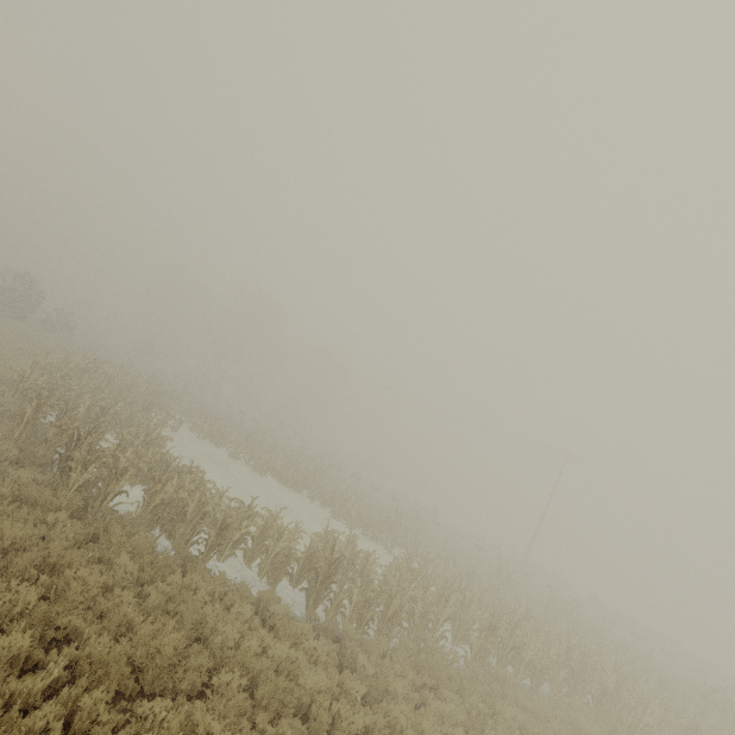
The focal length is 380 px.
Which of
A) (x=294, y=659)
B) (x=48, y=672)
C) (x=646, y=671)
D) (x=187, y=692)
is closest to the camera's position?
(x=48, y=672)

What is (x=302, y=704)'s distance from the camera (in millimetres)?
6819

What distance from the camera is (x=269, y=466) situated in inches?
905

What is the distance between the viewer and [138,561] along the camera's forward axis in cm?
820

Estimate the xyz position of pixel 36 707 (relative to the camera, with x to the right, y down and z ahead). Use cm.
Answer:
(-424, 435, 482)

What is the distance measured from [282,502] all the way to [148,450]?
9777 millimetres

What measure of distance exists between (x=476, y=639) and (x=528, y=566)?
81.1 ft

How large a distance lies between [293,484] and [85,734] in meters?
18.4

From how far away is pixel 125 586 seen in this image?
7630 mm

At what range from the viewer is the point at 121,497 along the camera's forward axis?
12021mm

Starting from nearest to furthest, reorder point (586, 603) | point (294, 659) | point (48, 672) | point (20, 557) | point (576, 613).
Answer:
point (48, 672) → point (20, 557) → point (294, 659) → point (576, 613) → point (586, 603)

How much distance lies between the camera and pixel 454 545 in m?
30.0

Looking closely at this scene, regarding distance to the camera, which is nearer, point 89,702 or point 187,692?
point 89,702

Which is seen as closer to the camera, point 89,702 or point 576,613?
point 89,702

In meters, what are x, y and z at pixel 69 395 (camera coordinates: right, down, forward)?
(-11.21, 1.09, 14.23)

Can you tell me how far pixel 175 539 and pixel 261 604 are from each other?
3038mm

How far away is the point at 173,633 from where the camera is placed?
20.9 ft

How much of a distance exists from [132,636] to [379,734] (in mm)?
4774

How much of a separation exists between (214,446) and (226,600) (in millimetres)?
16843

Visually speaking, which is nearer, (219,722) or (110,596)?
(219,722)

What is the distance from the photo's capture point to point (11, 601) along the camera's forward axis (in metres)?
5.79

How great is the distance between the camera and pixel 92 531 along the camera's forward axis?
27.9 feet
